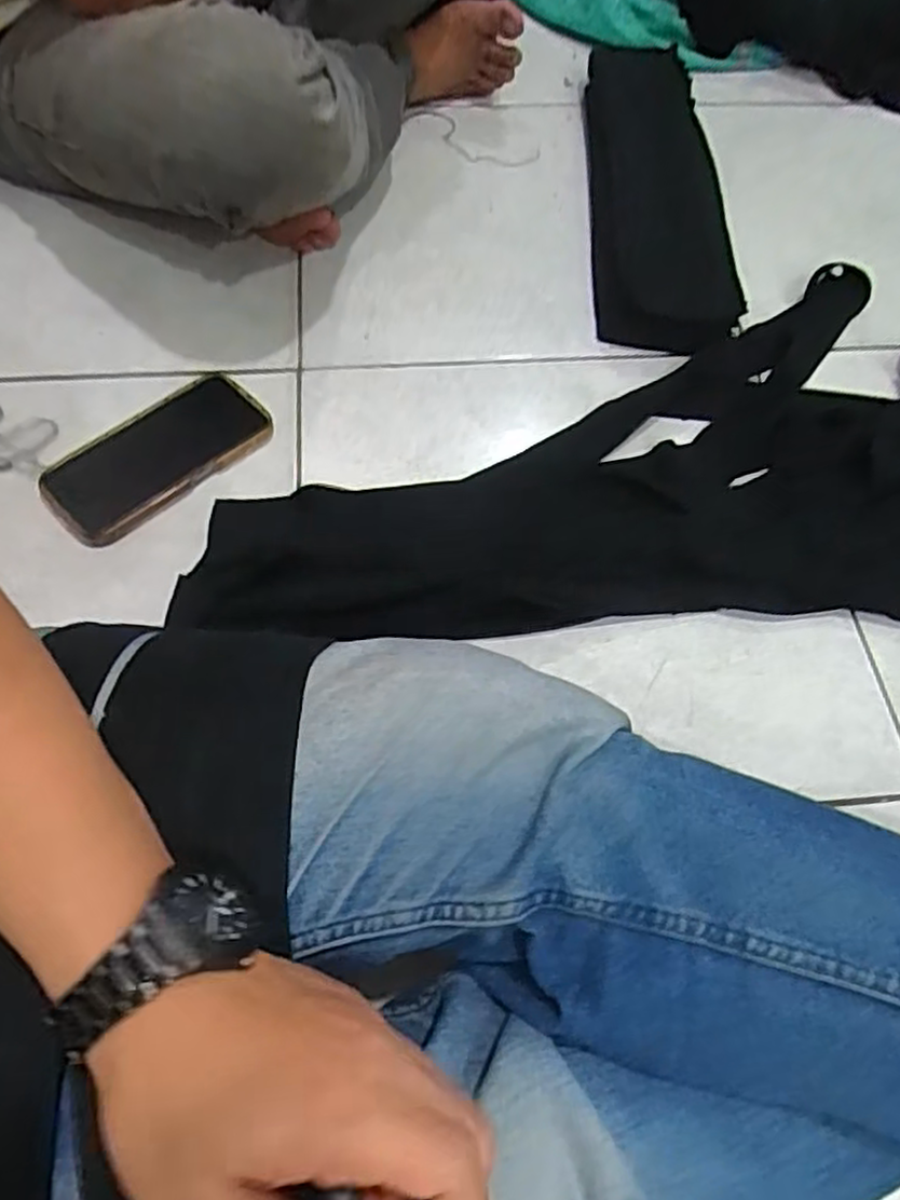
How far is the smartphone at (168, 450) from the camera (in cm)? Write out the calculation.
Edge pixels: (57, 519), (254, 398)
True span across the view ≈ 17.3 cm
Span in pixels = √((254 − 57)² + (519 − 398)²) = 231 px
Focal length ≈ 760 px
Depth = focal length × true span ÷ span in pixels = 760 × 17.3 ÷ 231 = 56.9 cm
